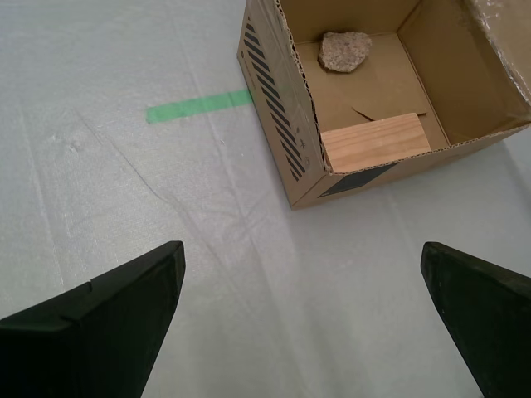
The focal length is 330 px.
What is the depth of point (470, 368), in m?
0.084
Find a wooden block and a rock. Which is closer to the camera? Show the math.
Wooden block: pixel (369, 144), depth ~ 32.8 cm
Rock: pixel (343, 50), depth ~ 37.5 cm
Depths: 32.8 < 37.5
Closer: wooden block
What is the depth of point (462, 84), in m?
0.362
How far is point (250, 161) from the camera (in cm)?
33.6
